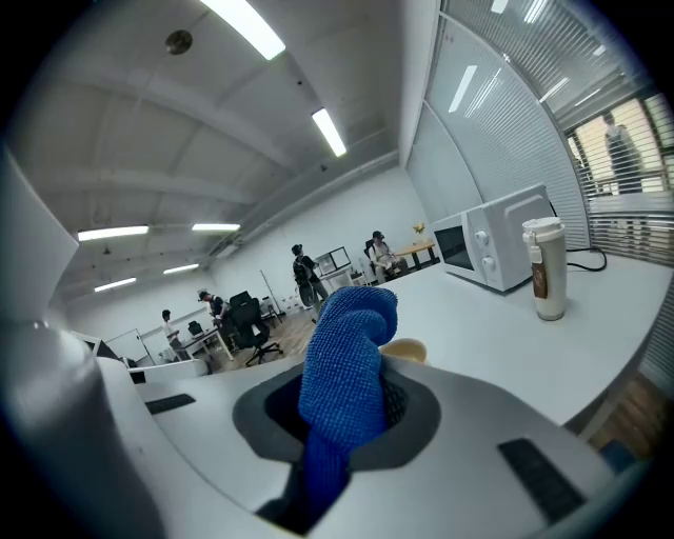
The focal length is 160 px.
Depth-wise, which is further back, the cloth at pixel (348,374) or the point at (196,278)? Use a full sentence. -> In terms of distance to the camera, between the cloth at pixel (348,374) and the point at (196,278) the larger belongs to the point at (196,278).
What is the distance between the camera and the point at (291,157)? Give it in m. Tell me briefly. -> The point at (291,157) sits 3.10 m from the camera.
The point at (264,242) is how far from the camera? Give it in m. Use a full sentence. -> The camera sees the point at (264,242) at a depth of 4.62 m.
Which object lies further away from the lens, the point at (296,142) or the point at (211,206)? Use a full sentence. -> Between the point at (296,142) and the point at (211,206), the object deeper in the scene is the point at (211,206).
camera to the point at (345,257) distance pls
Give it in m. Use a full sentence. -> In camera coordinates, the point at (345,257) has a depth of 3.70 m.
